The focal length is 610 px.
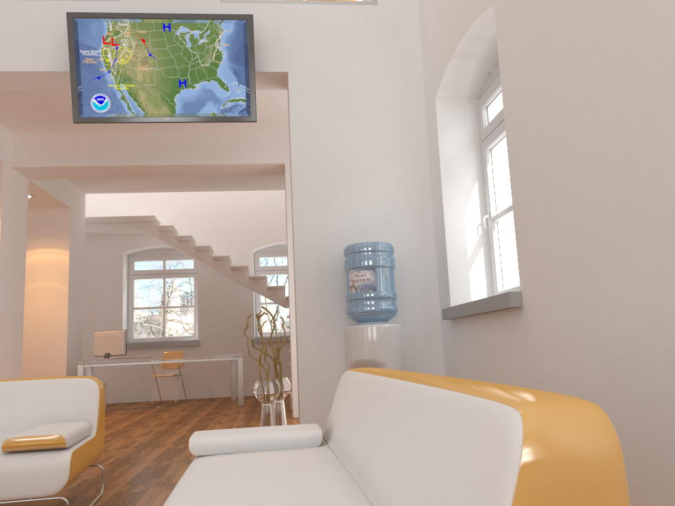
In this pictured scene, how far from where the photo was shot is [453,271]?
4.49 m

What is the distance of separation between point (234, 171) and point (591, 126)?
5680 mm

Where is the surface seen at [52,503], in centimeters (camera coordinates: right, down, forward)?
(-153, 134, 326)

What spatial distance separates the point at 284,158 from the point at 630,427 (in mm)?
5715

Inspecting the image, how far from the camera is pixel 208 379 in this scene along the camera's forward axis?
35.0ft

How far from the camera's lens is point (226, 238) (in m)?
11.1

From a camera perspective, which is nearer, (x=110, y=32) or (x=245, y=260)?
(x=110, y=32)

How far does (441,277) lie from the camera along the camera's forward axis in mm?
4670

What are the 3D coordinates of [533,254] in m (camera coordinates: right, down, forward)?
(0.97, 0.01, 2.99)

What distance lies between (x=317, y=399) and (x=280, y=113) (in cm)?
356

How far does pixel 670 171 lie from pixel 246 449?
5.99 ft

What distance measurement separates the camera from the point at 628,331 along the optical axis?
7.22 feet

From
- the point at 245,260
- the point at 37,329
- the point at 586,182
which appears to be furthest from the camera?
the point at 245,260

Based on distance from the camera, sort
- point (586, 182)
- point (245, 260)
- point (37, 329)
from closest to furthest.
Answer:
point (586, 182) < point (37, 329) < point (245, 260)

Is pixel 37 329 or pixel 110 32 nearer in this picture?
pixel 110 32

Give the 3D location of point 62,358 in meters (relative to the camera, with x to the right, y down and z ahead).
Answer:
(-3.92, 1.51, 8.67)

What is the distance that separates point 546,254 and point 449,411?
187cm

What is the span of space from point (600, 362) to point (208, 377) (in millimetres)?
9092

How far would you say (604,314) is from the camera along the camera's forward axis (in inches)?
92.6

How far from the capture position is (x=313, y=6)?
5051 mm

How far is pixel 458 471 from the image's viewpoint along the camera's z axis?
3.36 ft

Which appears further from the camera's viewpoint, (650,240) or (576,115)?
(576,115)

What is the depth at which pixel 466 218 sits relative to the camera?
456 centimetres
